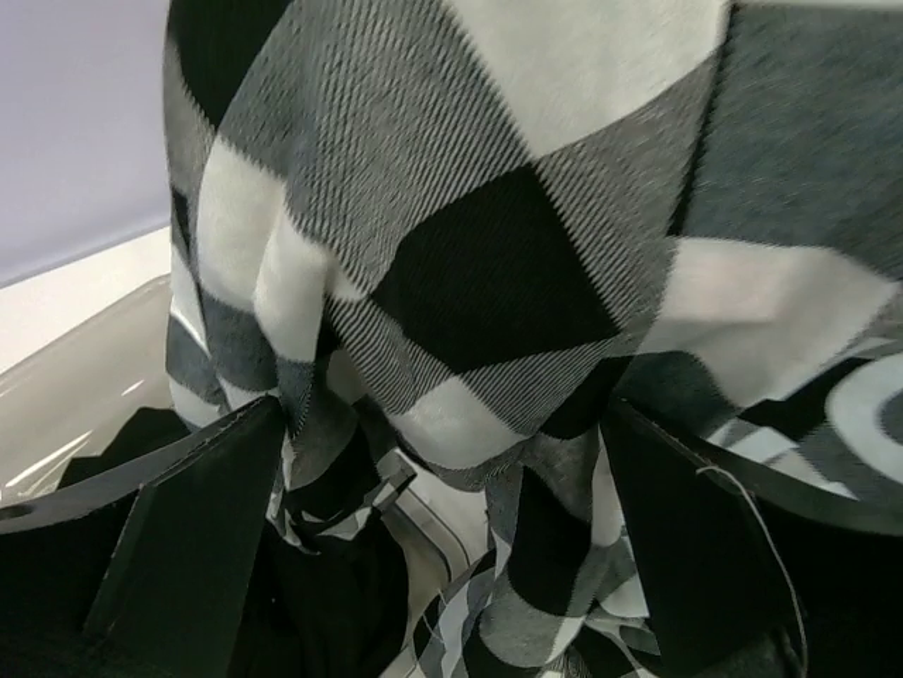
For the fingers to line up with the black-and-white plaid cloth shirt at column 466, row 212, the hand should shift 4 millimetres to the right.
